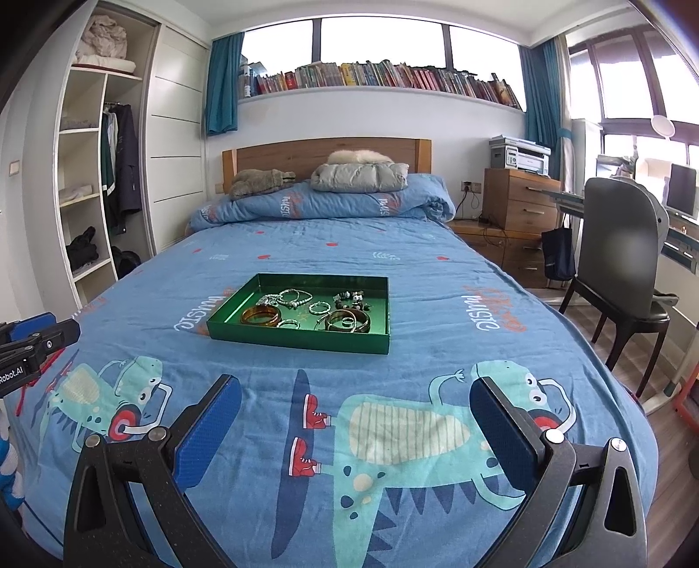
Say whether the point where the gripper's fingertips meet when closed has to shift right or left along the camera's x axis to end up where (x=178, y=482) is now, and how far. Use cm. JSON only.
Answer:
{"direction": "left", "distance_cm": 5.2}

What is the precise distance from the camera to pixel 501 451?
73 mm

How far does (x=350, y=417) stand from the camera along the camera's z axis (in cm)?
28.4

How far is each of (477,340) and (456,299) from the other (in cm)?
15.7

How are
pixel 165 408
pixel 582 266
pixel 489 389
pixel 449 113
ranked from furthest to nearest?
pixel 449 113, pixel 582 266, pixel 165 408, pixel 489 389

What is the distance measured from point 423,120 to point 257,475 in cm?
211.9

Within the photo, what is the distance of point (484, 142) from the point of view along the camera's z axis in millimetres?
1654

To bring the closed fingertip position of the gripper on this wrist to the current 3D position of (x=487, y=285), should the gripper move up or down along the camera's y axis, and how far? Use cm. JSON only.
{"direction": "up", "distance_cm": 6.9}

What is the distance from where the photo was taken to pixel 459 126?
1615 mm

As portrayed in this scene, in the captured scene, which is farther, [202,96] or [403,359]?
[202,96]

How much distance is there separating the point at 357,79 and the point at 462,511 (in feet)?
7.353

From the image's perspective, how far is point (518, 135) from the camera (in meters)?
1.590

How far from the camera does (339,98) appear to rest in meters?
1.569

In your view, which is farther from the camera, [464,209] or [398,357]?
[464,209]

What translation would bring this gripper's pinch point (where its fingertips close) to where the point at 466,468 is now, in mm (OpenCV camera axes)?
(110, 134, 86)

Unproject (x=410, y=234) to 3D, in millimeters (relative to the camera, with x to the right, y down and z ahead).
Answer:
(230, -274, 1122)

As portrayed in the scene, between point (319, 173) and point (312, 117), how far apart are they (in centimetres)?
62.2

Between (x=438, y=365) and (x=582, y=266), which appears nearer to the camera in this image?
(x=438, y=365)

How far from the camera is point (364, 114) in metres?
1.617

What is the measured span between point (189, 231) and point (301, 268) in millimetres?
1166

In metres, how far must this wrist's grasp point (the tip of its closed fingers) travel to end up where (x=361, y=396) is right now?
0.198

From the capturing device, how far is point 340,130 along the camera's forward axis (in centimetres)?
167.3

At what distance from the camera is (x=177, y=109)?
122.9 centimetres

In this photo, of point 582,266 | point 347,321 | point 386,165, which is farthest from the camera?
point 386,165

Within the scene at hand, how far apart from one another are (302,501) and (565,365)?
41.2 centimetres

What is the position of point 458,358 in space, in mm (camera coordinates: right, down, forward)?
(149, 88, 365)

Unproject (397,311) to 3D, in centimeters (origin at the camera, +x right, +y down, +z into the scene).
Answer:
(7.6, 2.4, 50.0)
